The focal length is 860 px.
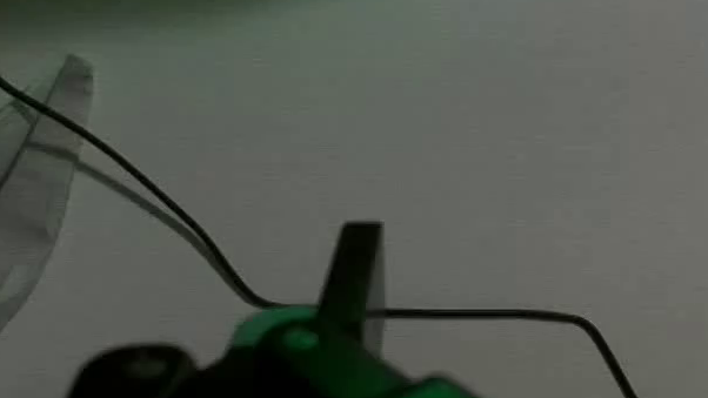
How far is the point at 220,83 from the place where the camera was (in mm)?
431

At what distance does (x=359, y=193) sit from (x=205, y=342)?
0.380ft

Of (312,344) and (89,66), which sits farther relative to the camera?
(89,66)

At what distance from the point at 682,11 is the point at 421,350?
8.60 inches

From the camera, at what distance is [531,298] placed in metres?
0.45

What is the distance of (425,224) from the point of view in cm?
44.0

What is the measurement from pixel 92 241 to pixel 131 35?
0.11 metres

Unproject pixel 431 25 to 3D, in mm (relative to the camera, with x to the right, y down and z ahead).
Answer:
(38, -85, 414)

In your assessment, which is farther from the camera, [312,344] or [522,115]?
[522,115]

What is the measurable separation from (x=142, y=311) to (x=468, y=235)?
175 mm

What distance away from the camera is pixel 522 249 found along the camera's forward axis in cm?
43.9

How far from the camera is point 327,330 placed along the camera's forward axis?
119mm

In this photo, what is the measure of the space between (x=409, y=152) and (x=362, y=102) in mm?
34

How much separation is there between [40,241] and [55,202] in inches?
0.86

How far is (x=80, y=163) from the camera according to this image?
1.471ft

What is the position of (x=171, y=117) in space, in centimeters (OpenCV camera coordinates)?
(-8.9, -4.1, 43.8)

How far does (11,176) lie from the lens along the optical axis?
0.45 metres

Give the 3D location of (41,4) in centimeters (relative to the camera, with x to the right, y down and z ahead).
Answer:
(-14.9, -9.4, 43.0)

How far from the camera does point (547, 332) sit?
1.477ft

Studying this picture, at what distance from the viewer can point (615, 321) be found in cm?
44.5
